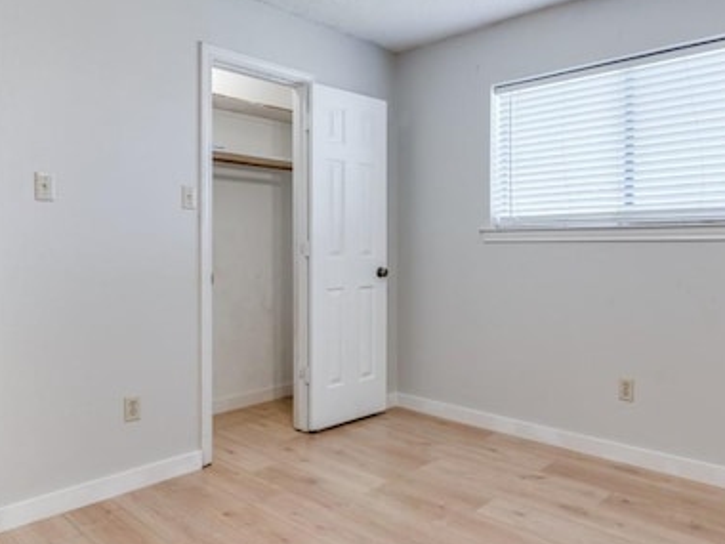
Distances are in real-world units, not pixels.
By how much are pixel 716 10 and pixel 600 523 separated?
2.29 metres

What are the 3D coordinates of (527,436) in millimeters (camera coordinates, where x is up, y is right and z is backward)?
(-924, 941, -3198)

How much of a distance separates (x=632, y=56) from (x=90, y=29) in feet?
8.35

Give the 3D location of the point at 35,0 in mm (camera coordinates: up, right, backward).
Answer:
(1095, -1314, -2263)

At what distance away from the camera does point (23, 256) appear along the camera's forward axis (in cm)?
228

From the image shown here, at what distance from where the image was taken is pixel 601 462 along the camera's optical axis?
112 inches

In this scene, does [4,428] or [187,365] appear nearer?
[4,428]

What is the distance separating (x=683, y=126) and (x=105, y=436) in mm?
3012

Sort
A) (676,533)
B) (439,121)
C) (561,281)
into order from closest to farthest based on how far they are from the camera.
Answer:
1. (676,533)
2. (561,281)
3. (439,121)

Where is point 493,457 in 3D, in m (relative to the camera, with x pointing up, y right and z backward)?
(-0.95, 0.68, -2.94)

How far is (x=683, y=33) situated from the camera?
2538 mm

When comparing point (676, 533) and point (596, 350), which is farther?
point (596, 350)

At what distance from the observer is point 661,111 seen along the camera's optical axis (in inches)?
105

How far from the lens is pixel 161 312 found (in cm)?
269

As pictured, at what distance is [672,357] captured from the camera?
2658 millimetres

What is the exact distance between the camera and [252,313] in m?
4.02

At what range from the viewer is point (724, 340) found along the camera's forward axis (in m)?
2.50

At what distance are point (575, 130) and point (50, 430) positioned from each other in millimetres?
2885

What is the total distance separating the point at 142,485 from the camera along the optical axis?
8.63 feet

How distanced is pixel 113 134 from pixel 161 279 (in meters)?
0.69

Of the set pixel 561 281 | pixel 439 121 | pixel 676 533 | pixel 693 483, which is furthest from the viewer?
pixel 439 121

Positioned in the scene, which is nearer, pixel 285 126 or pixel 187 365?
pixel 187 365

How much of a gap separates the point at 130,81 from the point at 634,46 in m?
2.42
